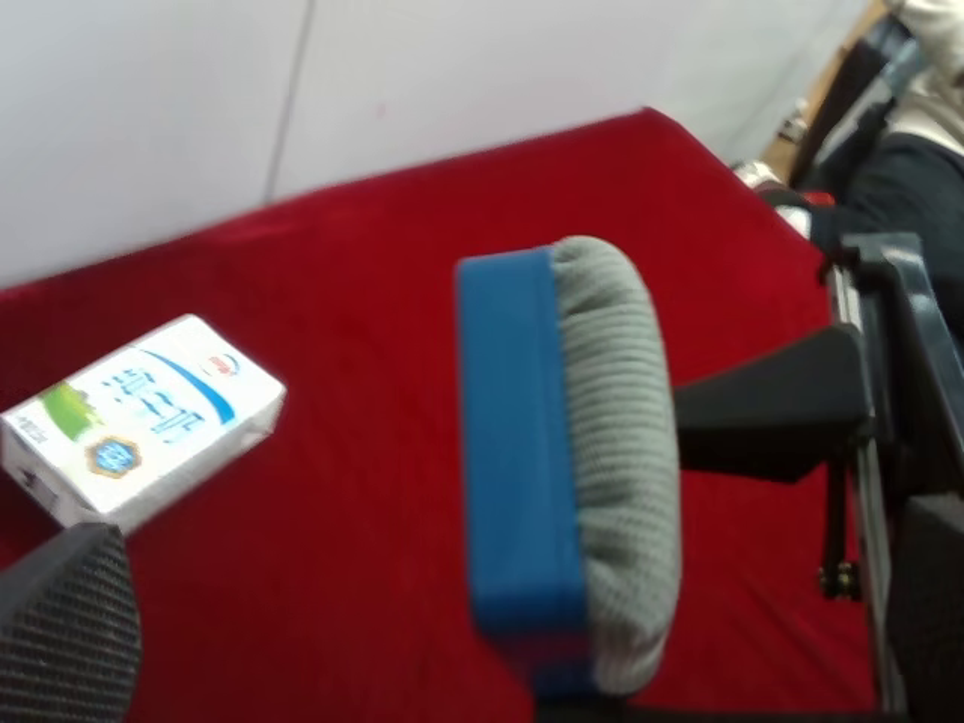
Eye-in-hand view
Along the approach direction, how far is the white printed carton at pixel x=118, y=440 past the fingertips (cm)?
In the gripper's forward direction, the gap from the tips to the white printed carton at pixel x=118, y=440 measures 26.2 centimeters.
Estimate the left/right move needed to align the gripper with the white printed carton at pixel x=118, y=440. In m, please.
The horizontal offset in the image from the tool tip to the white printed carton at pixel x=118, y=440 is 0.162 meters to the left.
